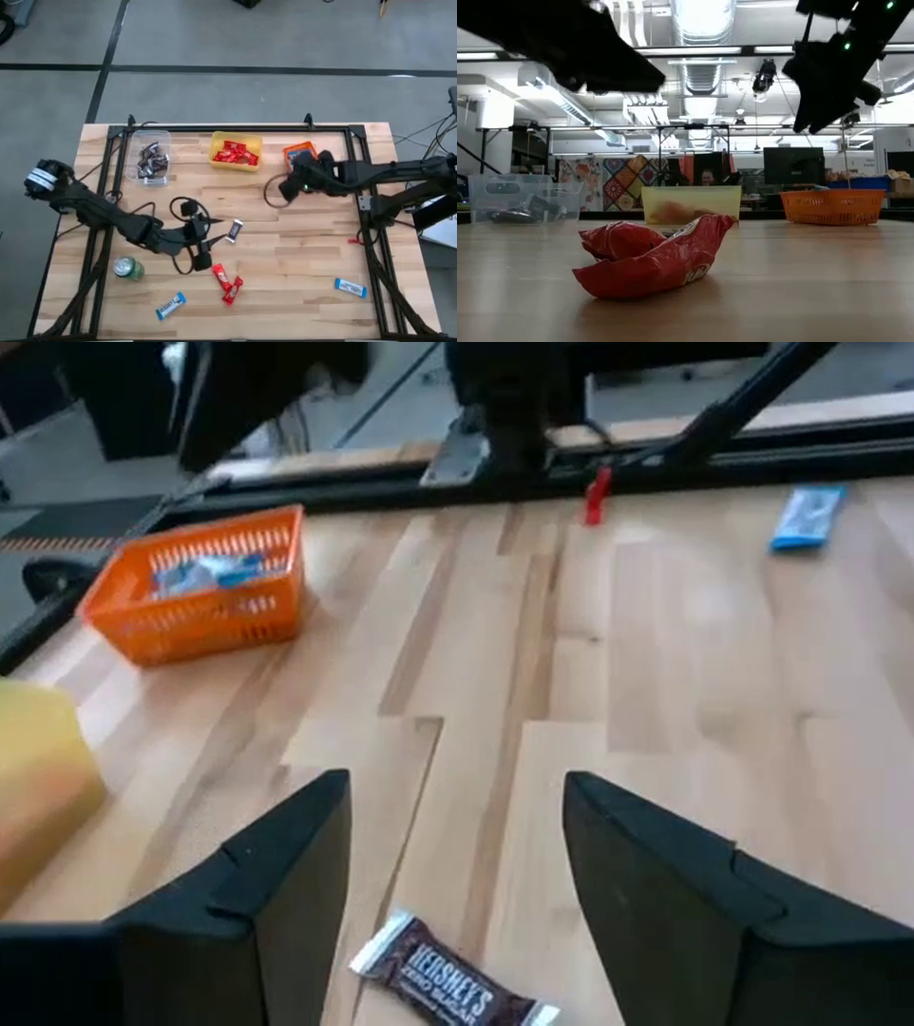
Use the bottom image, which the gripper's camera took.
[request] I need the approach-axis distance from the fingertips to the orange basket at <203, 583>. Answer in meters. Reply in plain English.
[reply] In the pointing direction, the distance still to close between the jaws and the orange basket at <203, 583> is 0.337 meters.
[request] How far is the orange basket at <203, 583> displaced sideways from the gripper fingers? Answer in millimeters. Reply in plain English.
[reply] The left/right displacement of the orange basket at <203, 583> relative to the tool tip is 153 millimeters to the left.
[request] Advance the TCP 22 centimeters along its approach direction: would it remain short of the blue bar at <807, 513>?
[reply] yes
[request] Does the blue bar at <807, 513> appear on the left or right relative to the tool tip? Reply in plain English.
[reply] The blue bar at <807, 513> lies to the gripper's right.
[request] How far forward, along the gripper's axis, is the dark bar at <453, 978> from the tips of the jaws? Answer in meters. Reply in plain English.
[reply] The remaining forward travel before the fingers are even with the dark bar at <453, 978> is 0.080 meters.
